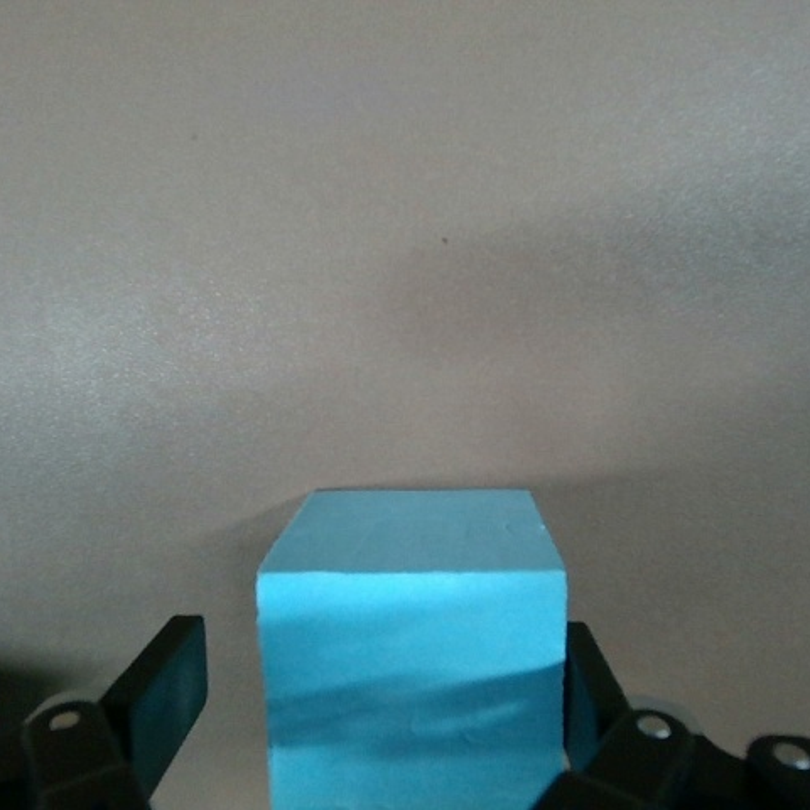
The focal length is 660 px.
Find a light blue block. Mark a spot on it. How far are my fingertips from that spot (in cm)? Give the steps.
Where the fingertips would meet: at (379, 659), depth: about 16.4 cm
Light blue block: at (412, 606), depth: about 12.8 cm
Forward = object depth - fingertip depth = 12.8 - 16.4 = -3.6 cm
Right of the fingertips: about 0.9 cm
Down from the fingertips: about -2.4 cm
Total distance = sqrt(forward^2 + right^2 + down^2) = sqrt((-3.6)^2 + 0.9^2 + (-2.4)^2) = 4.4 cm
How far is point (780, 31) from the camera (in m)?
0.163
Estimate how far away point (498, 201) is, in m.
0.172
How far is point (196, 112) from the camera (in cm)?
17.0
